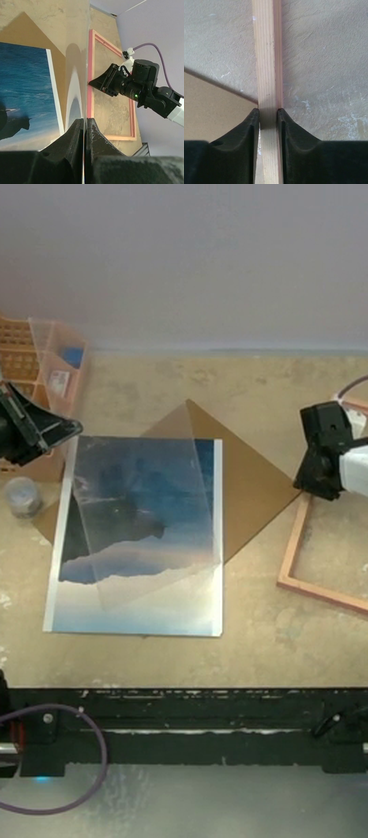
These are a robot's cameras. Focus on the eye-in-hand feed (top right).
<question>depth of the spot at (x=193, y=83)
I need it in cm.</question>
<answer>15.1 cm</answer>
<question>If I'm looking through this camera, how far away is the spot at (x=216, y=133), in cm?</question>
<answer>16.6 cm</answer>
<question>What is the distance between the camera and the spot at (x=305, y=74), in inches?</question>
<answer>5.8 in</answer>
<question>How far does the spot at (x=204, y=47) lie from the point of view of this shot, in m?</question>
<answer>0.142 m</answer>
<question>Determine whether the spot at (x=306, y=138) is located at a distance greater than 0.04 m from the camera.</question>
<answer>yes</answer>
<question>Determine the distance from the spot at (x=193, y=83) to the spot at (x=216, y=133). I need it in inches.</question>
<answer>2.1 in</answer>
